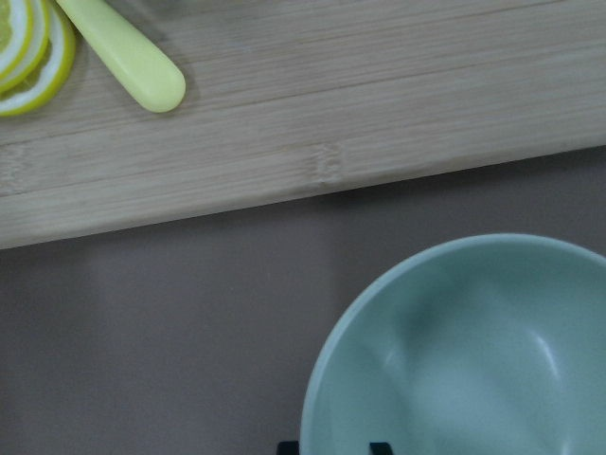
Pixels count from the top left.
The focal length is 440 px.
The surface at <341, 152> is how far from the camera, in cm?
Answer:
Estimated at 19 cm.
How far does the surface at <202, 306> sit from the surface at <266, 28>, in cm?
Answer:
Straight line: 13 cm.
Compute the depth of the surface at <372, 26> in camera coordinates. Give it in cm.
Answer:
19 cm, roughly.
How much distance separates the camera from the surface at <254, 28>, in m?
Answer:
Its depth is about 0.19 m.
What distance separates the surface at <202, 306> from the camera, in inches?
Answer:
Roughly 8 in from the viewpoint.
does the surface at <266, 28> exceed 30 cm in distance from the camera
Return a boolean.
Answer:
False
